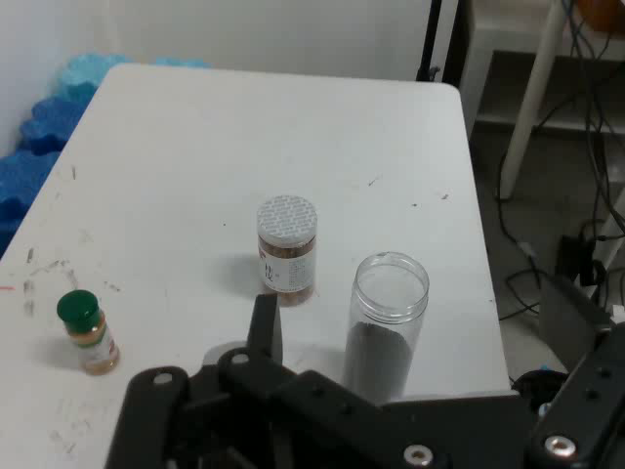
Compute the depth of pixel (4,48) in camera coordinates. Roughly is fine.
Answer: Pixel (4,48) sits about 94 cm away.
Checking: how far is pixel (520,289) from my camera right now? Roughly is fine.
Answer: About 139 cm from the camera.
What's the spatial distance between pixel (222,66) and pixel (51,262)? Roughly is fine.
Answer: That's roughly 80 cm.
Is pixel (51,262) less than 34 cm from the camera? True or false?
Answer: False
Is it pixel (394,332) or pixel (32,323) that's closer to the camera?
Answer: Pixel (394,332), it seems.
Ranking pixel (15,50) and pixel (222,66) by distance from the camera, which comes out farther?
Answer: Probably pixel (222,66).
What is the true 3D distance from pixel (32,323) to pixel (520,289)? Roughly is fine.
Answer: Best guess: 108 cm.
